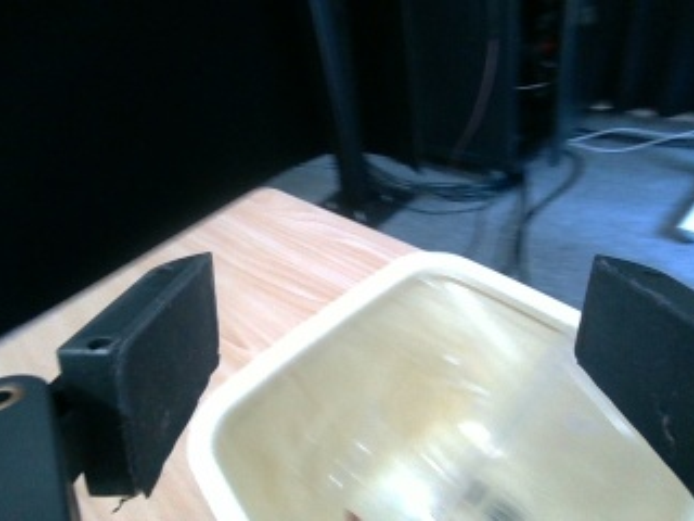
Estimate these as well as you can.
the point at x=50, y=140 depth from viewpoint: 1.01 metres.
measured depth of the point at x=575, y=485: 0.24 metres.
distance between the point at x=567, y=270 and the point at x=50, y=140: 1.27 metres.
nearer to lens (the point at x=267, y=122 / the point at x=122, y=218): The point at x=122, y=218.
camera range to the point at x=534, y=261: 1.29 metres.
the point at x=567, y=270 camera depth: 1.24 metres.
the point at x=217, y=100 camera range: 1.25 metres.
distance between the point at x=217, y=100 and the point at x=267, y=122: 0.17 metres.
